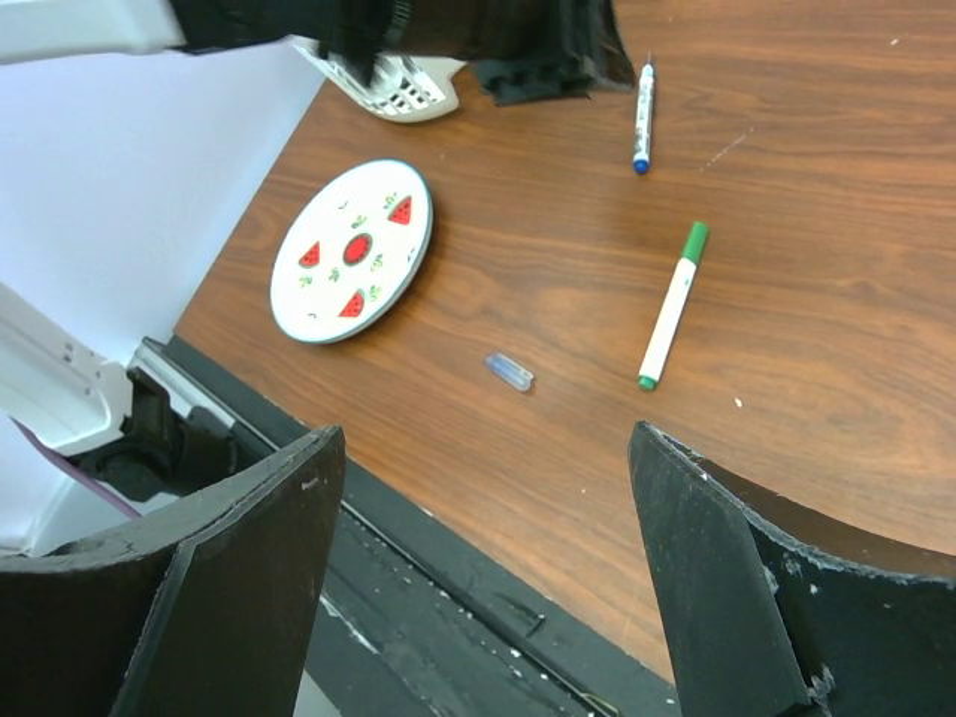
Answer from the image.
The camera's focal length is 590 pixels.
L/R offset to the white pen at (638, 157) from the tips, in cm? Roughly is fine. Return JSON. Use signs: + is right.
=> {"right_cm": 11}
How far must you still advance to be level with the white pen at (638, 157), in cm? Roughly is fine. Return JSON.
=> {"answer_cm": 33}
